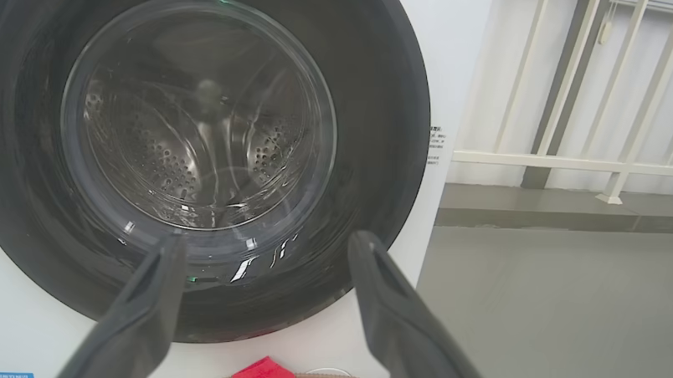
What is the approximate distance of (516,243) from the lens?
1.526m

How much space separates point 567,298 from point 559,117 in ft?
2.833

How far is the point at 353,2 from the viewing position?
40.5 cm

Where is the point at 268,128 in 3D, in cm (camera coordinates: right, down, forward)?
(-8.2, -7.3, 49.6)

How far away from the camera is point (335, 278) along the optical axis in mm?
508

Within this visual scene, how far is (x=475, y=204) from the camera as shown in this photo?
163.9cm

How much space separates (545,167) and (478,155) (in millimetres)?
469

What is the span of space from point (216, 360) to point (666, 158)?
2048mm

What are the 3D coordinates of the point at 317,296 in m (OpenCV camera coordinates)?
(-0.023, 0.136, 0.510)

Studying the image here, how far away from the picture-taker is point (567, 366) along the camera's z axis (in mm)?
944

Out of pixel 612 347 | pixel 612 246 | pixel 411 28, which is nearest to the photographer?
pixel 411 28

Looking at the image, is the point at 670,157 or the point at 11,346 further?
the point at 670,157

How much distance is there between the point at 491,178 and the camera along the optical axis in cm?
191.1

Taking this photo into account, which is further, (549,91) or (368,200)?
(549,91)

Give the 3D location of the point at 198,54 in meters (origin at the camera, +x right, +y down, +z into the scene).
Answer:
(-0.148, -0.146, 0.434)

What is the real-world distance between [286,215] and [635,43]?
176.9cm

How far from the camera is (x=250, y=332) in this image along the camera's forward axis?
0.509 meters

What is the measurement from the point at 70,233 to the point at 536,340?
1018 mm

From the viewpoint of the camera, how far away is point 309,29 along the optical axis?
0.422 m

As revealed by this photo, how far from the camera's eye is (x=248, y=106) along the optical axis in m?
0.479

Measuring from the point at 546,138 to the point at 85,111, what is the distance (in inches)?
71.06

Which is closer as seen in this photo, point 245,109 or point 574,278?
point 245,109

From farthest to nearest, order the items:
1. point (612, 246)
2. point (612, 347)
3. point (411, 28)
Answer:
point (612, 246)
point (612, 347)
point (411, 28)
